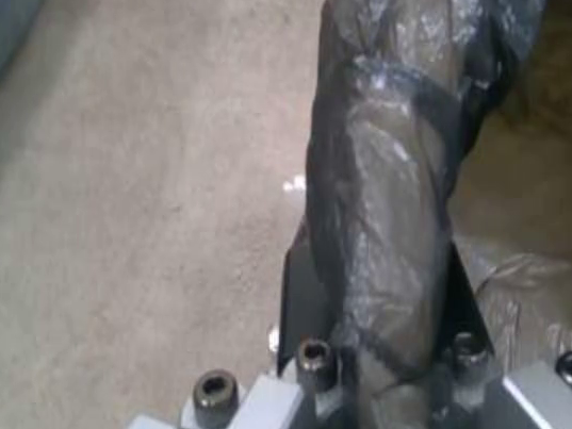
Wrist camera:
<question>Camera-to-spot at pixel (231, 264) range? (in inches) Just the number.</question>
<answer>22.4</answer>
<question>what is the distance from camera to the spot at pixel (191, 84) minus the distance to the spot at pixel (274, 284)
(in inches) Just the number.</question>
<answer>5.2</answer>
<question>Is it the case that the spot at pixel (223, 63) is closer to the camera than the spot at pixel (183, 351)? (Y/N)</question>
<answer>N</answer>
